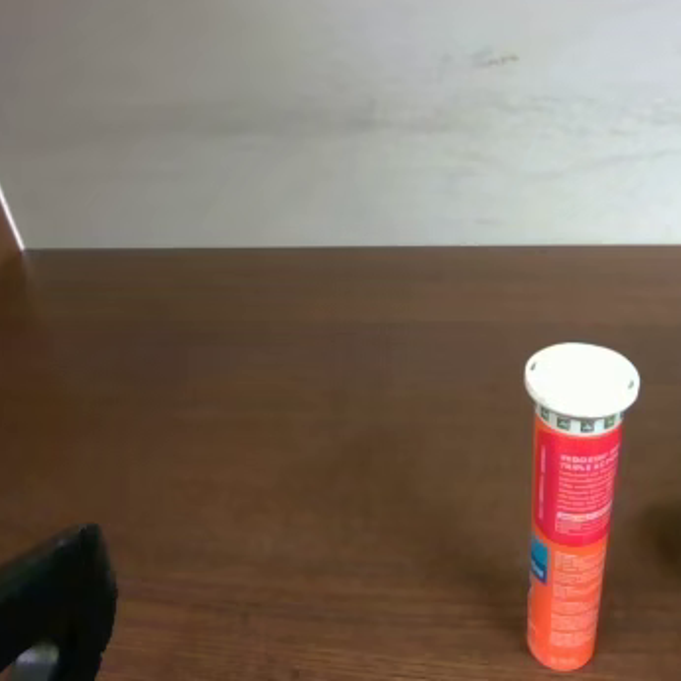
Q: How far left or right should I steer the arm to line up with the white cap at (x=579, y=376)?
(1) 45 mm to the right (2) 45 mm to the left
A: 1
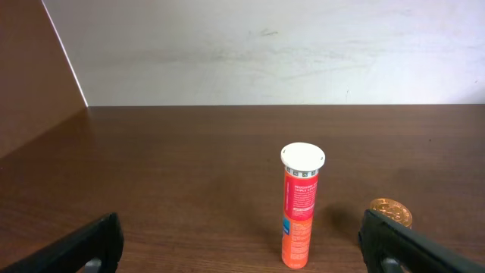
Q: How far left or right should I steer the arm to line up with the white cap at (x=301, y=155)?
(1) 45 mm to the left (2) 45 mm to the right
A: 2
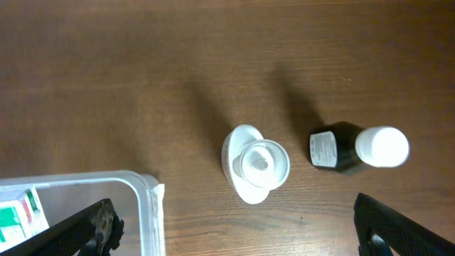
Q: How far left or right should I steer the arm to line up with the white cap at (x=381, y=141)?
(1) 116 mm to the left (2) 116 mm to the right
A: 2
